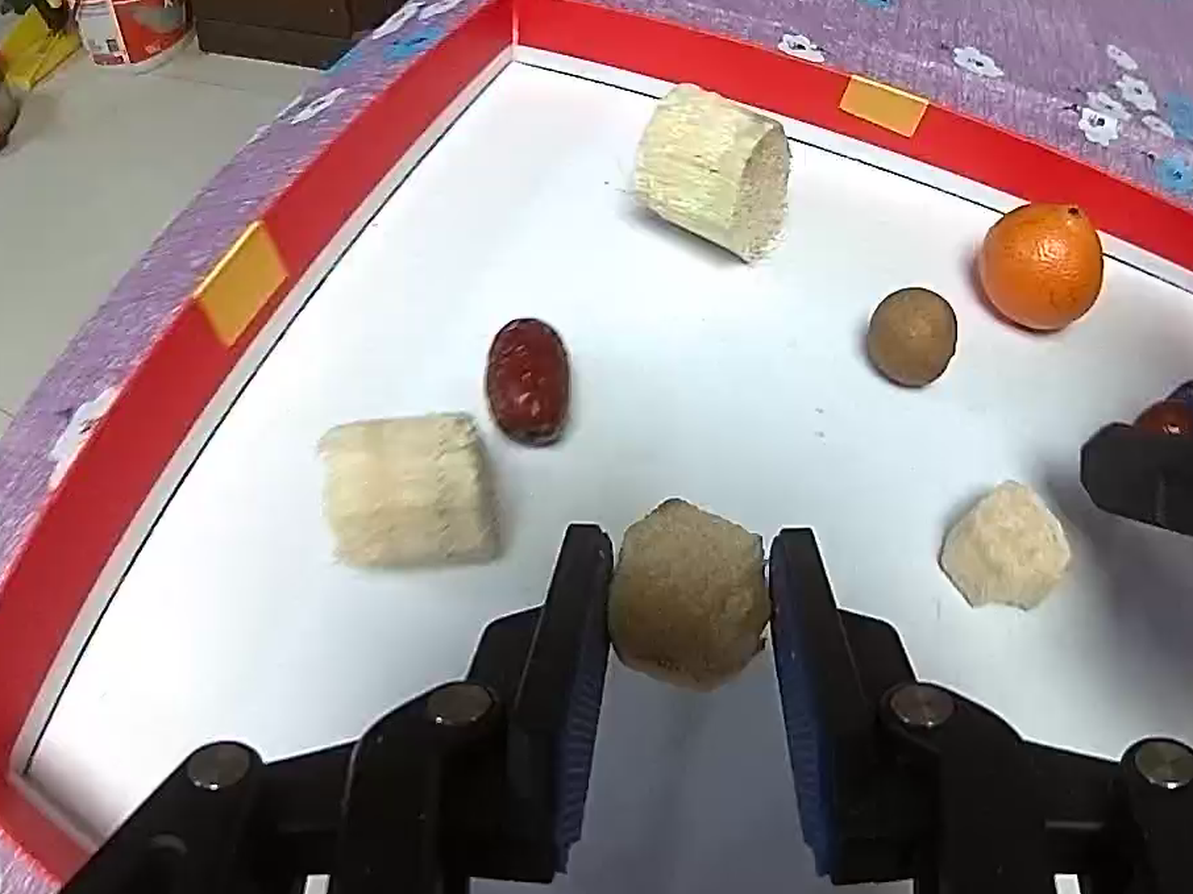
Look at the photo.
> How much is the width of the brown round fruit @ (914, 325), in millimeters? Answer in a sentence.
A gripper closing on the brown round fruit @ (914, 325) needs an opening of about 21 mm.
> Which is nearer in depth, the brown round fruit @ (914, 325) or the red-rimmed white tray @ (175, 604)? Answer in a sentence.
Between the brown round fruit @ (914, 325) and the red-rimmed white tray @ (175, 604), the lens is nearest to the red-rimmed white tray.
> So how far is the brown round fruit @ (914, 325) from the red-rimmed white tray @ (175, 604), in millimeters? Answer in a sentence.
A straight line from the brown round fruit @ (914, 325) to the red-rimmed white tray @ (175, 604) would be 170 mm long.
